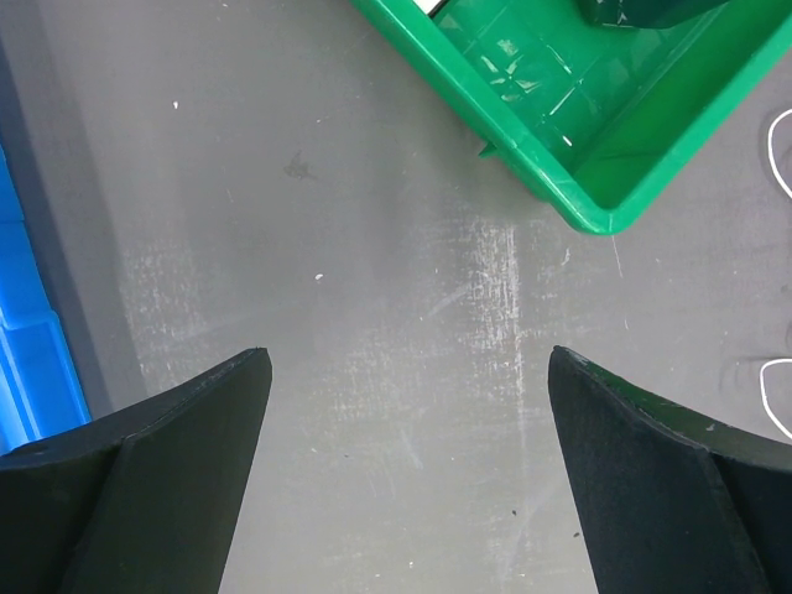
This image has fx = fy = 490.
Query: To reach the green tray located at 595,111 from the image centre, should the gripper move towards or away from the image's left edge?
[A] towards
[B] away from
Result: B
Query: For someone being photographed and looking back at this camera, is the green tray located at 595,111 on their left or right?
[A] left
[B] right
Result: A
